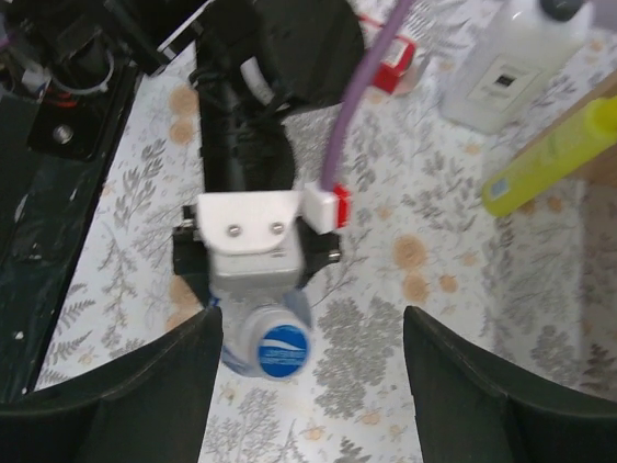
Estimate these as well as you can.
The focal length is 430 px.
If the photo were flipped vertically, which side would the label at pixel (509, 76) be on, left or right?
right
Would the test x < width / 2 evaluate to true for the bottle at pixel (536, 32)?
no
